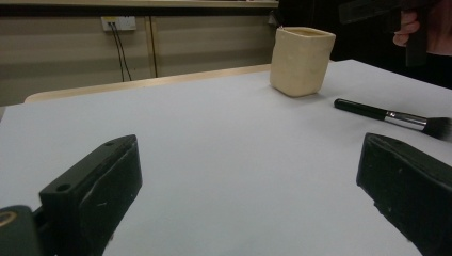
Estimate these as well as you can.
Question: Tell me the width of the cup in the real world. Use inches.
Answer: approx. 3.8 inches

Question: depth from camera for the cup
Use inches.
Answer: approx. 14.6 inches

